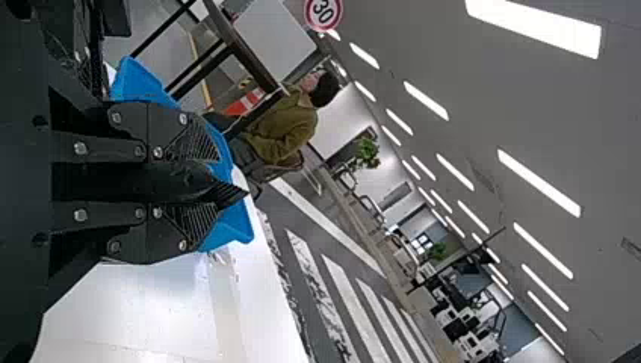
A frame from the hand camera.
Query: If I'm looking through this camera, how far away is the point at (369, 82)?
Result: 22.8 feet
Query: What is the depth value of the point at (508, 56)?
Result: 9.9 feet
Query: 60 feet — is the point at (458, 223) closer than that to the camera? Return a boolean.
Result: True
